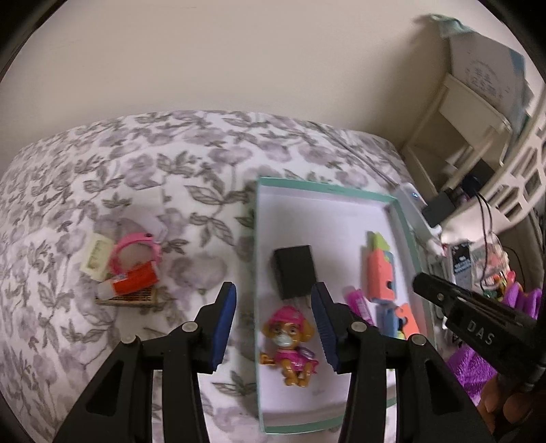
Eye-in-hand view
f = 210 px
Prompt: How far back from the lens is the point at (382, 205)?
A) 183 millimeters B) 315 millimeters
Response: B

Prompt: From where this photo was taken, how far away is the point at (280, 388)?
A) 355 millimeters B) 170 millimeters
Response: B

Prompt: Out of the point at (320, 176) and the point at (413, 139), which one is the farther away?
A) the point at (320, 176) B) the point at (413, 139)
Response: B

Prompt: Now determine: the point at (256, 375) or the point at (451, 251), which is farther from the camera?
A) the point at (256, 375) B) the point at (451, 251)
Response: B

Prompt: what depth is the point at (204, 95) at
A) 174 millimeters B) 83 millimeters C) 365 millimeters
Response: C

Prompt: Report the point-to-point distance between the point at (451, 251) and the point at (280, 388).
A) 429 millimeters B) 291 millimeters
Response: B

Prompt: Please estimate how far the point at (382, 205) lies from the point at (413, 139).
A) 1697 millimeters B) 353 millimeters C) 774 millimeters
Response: B

